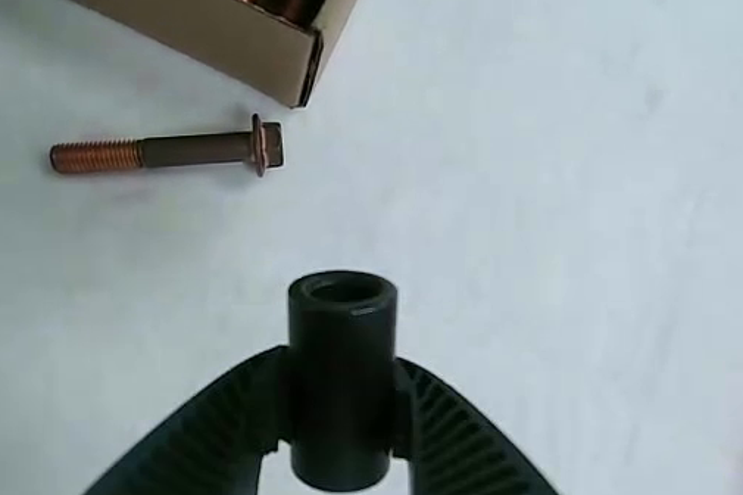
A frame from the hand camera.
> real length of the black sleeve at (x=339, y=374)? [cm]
close to 4.5 cm
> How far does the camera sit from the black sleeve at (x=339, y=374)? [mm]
About 123 mm from the camera.
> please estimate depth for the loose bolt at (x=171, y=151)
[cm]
I'd say 21.8 cm.
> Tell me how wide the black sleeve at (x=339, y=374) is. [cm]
Close to 2.4 cm.
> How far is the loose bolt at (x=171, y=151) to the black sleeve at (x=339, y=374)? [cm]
approx 12.6 cm
